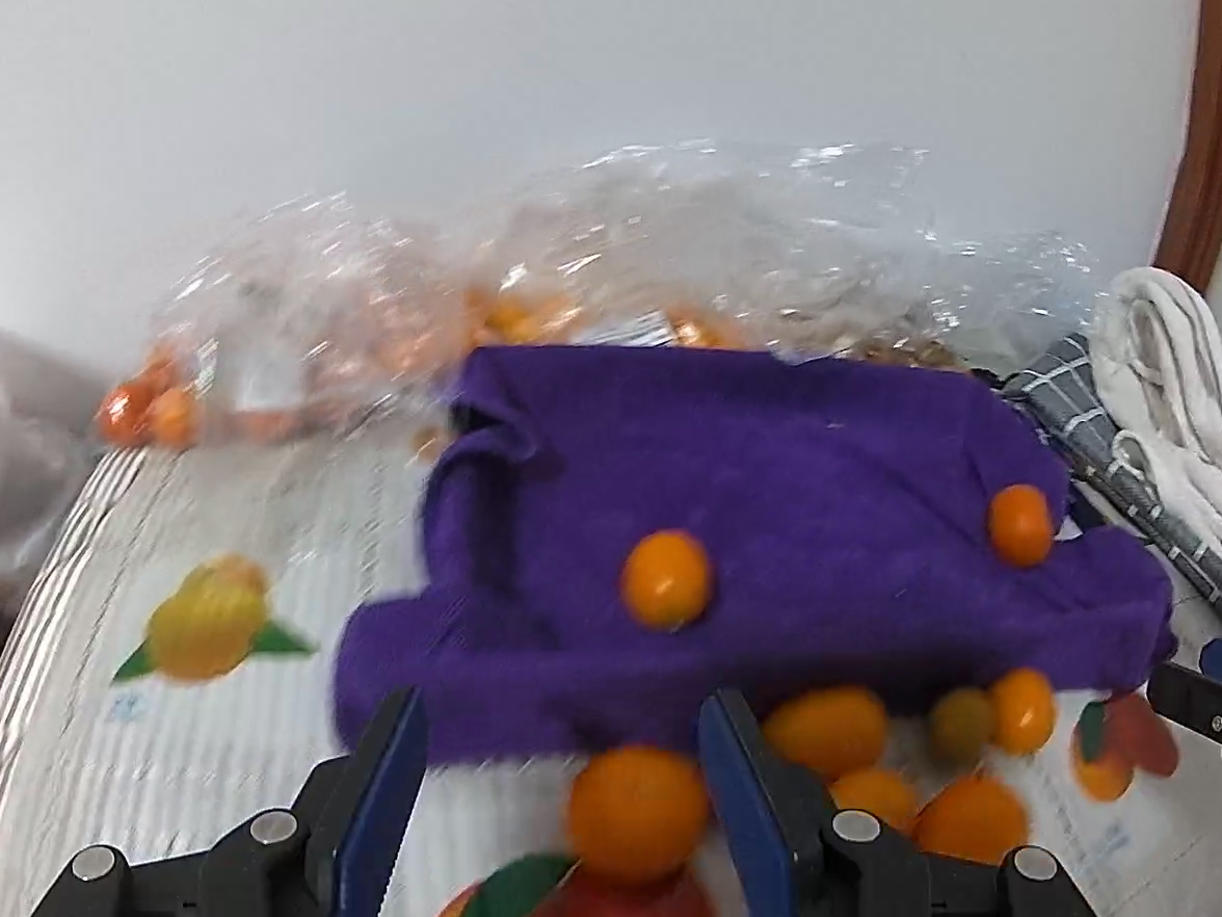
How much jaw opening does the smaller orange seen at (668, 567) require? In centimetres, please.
3.3 cm.
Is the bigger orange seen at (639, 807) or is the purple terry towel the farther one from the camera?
The purple terry towel.
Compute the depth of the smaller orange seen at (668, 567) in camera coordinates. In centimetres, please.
22.2 cm.
